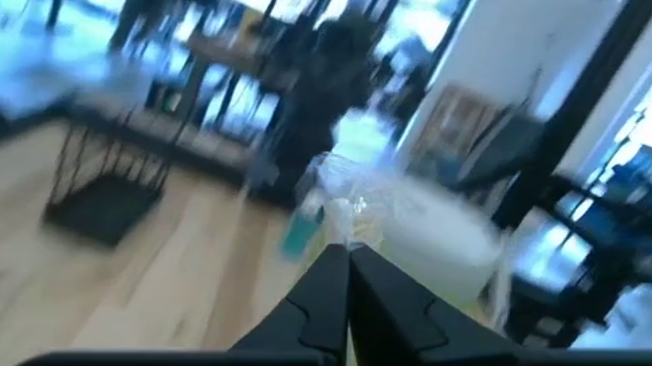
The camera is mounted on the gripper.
Does the point at x=463, y=91 lie farther from the camera than the point at x=58, y=323? Format: JSON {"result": true}
Compare the depth of the point at x=648, y=148 and the point at x=548, y=363; which is closer to the camera? Format: JSON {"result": "point at x=548, y=363"}
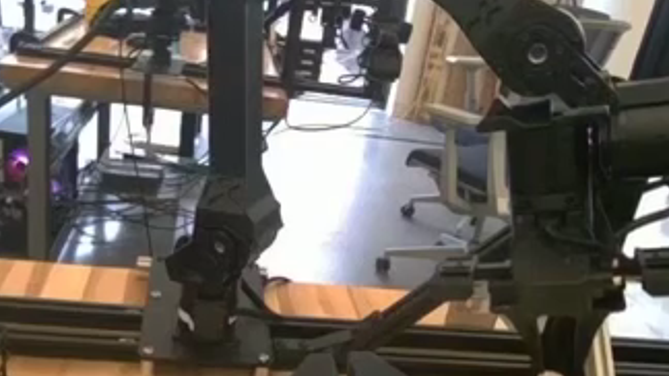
Does the point at x=285, y=232 lie farther from the camera than the point at x=265, y=207? Format: JSON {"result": true}
Compare the depth of the point at x=587, y=114 and the point at x=641, y=306; which is closer to the camera? Format: JSON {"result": "point at x=587, y=114"}
